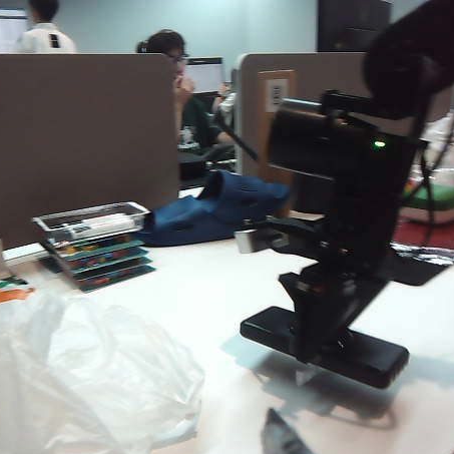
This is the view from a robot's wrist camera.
Q: lateral offset of the bag at (x=84, y=385) from the end effector's fingertips. (in cm) Digits only. Use signs: + is right.
-6.4
What's the remaining forward stroke to the bag at (x=84, y=385)? (in cm) Digits only.
21.0
